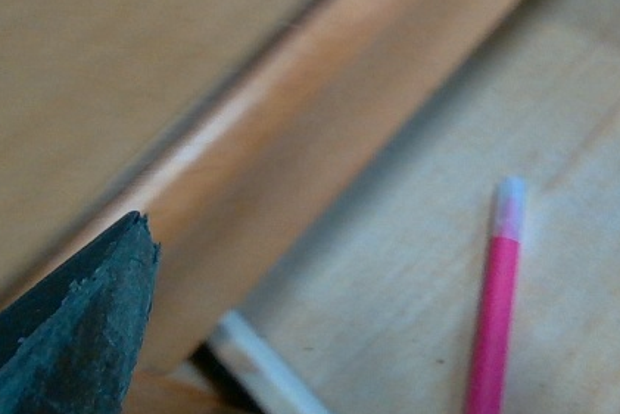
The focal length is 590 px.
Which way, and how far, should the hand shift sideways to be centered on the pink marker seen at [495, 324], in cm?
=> right 7.1 cm
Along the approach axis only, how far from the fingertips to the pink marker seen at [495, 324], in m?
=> 0.118 m
